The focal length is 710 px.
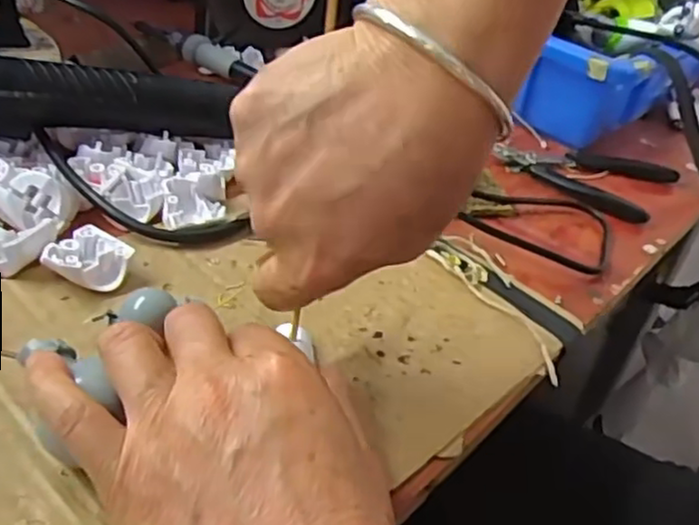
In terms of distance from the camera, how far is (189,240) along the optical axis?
0.365 meters

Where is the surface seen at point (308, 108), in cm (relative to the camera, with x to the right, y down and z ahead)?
(-1.3, -5.0, 22.8)

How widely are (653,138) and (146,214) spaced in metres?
0.445

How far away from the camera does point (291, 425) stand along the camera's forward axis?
0.215 m

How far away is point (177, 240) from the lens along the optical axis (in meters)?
0.364

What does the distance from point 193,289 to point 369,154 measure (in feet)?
0.510

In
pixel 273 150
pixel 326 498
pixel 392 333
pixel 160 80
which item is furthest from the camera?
pixel 160 80

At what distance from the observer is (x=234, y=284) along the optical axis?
0.351 metres

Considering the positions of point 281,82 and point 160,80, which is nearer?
point 281,82

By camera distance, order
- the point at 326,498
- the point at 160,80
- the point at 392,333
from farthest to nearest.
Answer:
the point at 160,80, the point at 392,333, the point at 326,498

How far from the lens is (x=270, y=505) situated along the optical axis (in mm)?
202

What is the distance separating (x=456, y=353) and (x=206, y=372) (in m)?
0.145

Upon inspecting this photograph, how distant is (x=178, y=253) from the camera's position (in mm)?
362

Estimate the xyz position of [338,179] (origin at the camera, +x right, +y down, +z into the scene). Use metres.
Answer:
(-0.004, -0.027, 0.228)

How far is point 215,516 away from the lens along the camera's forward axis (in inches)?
8.04

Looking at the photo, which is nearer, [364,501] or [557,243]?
[364,501]

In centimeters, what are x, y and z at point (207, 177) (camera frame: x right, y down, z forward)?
(-7.9, -4.7, 39.3)

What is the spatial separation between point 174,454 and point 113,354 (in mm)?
42

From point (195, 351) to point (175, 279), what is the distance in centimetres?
11.9

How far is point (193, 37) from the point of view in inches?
20.88

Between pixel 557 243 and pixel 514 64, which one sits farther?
pixel 557 243

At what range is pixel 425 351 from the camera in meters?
0.334

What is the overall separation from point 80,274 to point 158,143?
0.412ft
